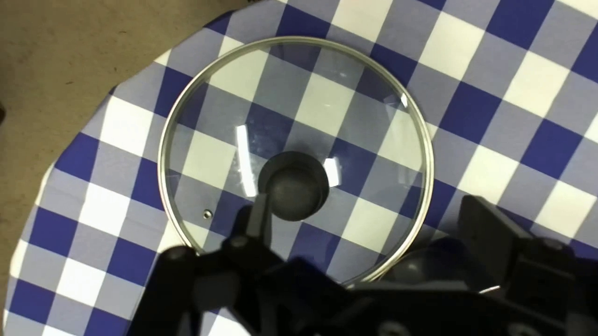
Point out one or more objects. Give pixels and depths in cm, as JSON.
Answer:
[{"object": "lid", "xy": [294, 186], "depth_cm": 26.3}]

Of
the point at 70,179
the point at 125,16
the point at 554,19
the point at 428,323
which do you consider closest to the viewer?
the point at 428,323

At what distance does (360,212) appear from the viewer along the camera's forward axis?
0.328m

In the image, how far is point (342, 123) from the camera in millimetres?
310

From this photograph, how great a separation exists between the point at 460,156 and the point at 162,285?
0.957ft

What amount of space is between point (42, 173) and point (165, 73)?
1.152 m

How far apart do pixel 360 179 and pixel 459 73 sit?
126 mm

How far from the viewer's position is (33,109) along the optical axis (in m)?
1.127

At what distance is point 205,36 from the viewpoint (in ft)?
0.985

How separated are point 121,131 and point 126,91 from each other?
0.038m

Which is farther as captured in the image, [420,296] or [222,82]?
[222,82]

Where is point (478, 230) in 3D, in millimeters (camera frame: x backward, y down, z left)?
(-144, 26, -75)

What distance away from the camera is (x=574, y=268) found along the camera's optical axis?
10.9 centimetres

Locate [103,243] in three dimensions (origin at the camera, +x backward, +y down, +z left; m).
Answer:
(-0.347, 0.075, 0.198)

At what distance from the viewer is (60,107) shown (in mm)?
1126

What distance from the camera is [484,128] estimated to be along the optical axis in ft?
1.012

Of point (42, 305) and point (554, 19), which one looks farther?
point (42, 305)

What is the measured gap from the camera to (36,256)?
353mm
